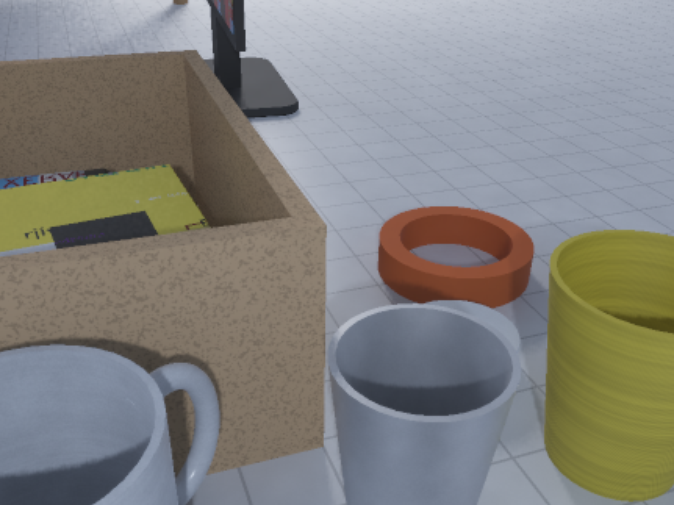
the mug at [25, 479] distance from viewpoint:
10.6in
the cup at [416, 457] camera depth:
9.5in
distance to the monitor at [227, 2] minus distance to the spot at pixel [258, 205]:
9.6in
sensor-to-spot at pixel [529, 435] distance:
14.0in
